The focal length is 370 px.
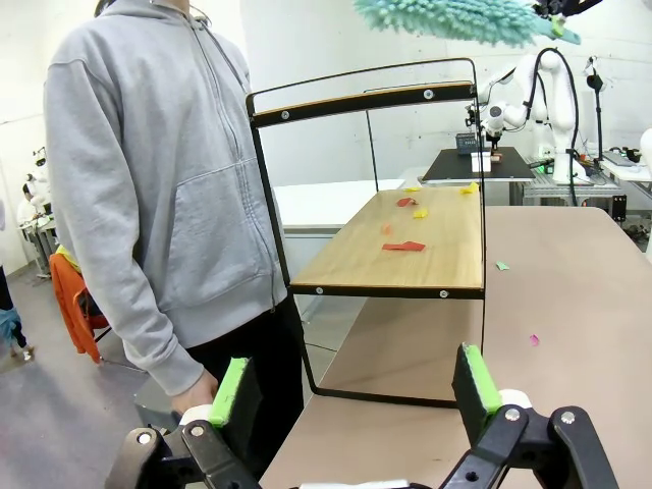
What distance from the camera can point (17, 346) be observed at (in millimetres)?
2163

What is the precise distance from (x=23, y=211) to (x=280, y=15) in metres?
3.78

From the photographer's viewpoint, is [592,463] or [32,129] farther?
[32,129]

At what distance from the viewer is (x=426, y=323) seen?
20.16 inches

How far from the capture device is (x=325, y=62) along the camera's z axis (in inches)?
111.16

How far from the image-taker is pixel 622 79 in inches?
96.09

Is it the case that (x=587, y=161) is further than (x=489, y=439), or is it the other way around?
(x=587, y=161)

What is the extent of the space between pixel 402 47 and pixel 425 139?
3.103 feet

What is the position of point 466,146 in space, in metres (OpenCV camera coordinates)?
(0.953, -0.712, 2.342)

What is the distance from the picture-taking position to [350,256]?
1.426 feet

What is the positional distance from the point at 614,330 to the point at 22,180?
5917mm

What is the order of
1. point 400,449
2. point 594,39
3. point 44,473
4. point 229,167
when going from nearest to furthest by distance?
point 400,449, point 229,167, point 44,473, point 594,39

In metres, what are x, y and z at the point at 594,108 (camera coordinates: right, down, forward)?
(2.297, -1.217, 2.410)

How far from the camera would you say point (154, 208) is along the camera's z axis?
1.601ft

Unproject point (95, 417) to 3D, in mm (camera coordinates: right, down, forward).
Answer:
(-1180, 851, 1486)

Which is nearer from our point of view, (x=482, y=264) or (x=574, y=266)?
(x=482, y=264)

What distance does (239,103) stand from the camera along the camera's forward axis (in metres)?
0.60

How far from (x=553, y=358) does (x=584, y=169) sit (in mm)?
1875

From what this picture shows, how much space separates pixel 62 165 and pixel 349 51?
355.4cm

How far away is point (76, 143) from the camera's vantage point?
380 millimetres

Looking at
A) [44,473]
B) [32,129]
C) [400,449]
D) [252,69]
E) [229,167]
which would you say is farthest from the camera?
[32,129]

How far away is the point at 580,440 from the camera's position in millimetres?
72

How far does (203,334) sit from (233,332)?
81 mm
